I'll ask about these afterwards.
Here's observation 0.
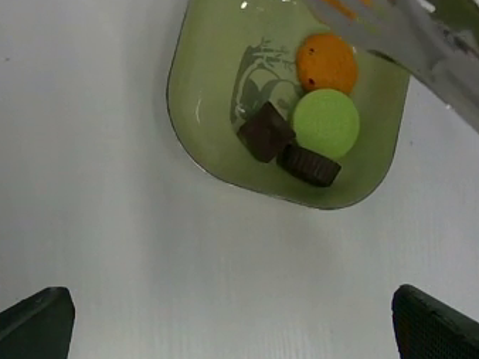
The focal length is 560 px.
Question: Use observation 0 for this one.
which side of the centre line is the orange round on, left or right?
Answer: right

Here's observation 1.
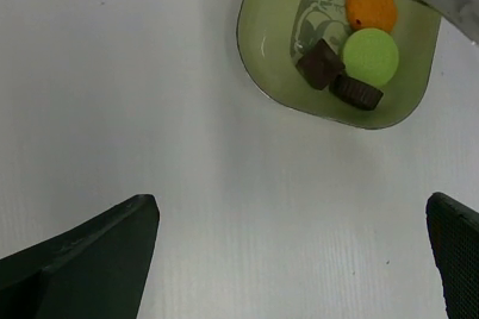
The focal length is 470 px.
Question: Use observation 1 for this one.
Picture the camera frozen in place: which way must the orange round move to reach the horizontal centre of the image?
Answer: left

